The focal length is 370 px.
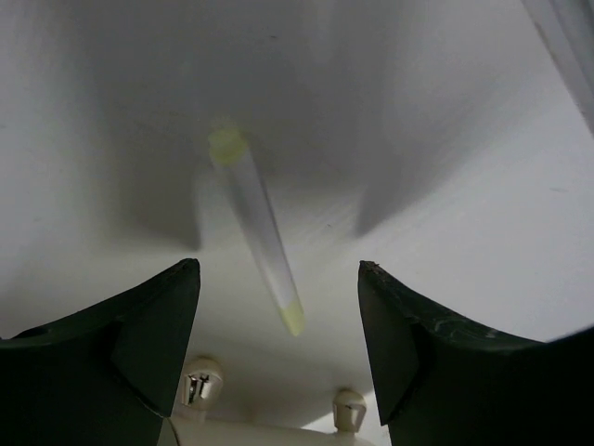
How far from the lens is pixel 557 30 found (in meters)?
0.107

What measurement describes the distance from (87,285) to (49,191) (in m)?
0.057

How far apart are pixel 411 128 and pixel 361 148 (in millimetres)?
18

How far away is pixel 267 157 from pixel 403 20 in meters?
0.058

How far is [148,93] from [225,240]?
0.221 ft

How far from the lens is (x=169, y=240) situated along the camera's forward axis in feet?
0.502

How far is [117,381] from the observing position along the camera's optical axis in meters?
0.081

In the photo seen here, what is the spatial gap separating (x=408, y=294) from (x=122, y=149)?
4.00 inches

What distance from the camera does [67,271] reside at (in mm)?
161

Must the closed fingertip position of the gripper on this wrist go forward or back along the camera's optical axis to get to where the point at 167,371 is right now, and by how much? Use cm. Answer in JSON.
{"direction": "back", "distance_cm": 3.7}

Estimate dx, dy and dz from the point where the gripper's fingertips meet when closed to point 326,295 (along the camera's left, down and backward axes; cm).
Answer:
(-2.4, 1.9, -4.2)

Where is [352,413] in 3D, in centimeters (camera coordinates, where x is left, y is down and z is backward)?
(-4.8, 14.4, -28.1)

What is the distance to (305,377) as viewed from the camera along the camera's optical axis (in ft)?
0.870

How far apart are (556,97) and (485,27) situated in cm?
4.0

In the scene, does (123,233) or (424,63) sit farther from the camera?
(123,233)

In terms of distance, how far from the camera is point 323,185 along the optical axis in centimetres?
14.0

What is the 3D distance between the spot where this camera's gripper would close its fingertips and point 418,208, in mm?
64

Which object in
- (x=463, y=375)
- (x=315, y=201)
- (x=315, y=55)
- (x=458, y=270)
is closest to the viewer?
(x=463, y=375)

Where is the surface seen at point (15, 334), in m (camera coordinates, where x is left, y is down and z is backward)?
(0.147, 0.057, -0.192)

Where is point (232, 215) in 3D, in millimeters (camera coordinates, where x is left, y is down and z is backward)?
(23, -5, -146)

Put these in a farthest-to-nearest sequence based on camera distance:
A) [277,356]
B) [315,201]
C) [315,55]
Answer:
1. [277,356]
2. [315,201]
3. [315,55]

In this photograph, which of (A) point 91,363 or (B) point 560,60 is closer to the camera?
(A) point 91,363

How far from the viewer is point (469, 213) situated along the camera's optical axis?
15.8cm

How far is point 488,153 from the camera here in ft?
0.446

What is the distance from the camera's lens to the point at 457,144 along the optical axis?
13.2 centimetres

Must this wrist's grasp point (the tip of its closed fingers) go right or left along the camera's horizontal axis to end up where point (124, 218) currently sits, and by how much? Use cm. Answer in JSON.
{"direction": "left", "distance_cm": 5.9}
